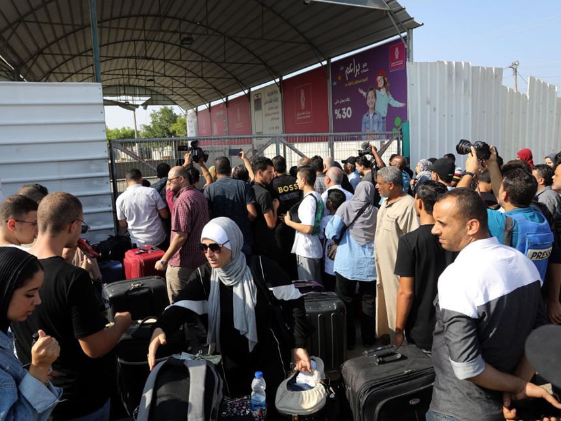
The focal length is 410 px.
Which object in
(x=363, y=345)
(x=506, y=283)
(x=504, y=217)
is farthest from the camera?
(x=363, y=345)

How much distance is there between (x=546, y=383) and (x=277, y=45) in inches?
649

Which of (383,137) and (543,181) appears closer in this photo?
(543,181)

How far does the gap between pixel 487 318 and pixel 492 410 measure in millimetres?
400

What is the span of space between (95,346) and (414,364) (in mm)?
1685

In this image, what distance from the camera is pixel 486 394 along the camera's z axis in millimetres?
1709

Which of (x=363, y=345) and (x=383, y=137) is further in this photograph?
(x=383, y=137)

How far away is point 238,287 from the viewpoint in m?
2.40

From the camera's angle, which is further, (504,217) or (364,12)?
(364,12)

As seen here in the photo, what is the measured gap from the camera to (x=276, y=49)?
17.9 metres

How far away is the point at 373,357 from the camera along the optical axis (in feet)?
7.73

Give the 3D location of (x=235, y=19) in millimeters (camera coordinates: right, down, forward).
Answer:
(-1756, -7482, 16030)

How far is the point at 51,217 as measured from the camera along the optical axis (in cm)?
212

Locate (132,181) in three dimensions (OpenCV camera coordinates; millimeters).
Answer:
(-1929, -373, 5306)

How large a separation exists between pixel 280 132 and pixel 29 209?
18.9m

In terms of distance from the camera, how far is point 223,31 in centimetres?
1763

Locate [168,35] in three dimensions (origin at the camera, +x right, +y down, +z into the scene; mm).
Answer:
(-5310, -8235, 19240)

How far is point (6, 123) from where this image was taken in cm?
563

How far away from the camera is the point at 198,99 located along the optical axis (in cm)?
3021

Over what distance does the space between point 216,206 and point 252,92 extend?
20.3m

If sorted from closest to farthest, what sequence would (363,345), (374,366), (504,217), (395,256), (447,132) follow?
(374,366) < (504,217) < (395,256) < (363,345) < (447,132)

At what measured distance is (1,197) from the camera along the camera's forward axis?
525cm

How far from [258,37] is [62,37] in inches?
310
